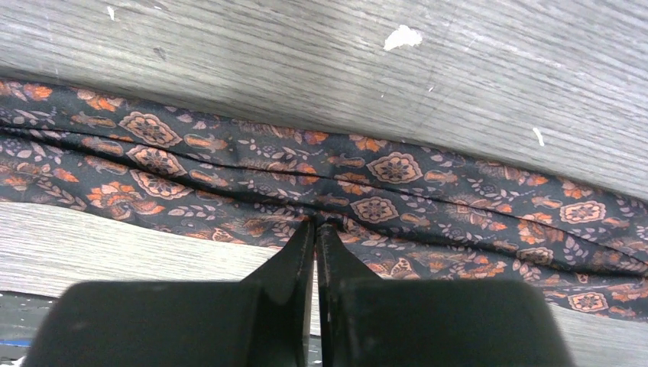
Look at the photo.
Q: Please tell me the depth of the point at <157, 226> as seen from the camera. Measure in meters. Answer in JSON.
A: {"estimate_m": 0.139}
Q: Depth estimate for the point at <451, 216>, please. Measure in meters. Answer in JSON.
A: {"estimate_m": 0.141}
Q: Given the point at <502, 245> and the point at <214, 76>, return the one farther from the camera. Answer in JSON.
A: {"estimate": "point at <502, 245>"}
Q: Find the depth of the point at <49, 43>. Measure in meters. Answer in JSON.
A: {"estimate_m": 0.096}
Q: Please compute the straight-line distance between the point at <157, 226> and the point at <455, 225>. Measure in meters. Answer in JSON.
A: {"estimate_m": 0.128}
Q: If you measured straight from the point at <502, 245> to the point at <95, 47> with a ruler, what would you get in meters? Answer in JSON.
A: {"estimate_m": 0.176}
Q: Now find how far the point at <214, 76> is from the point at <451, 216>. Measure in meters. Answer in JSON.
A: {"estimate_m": 0.108}
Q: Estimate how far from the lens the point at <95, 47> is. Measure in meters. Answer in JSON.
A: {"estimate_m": 0.097}
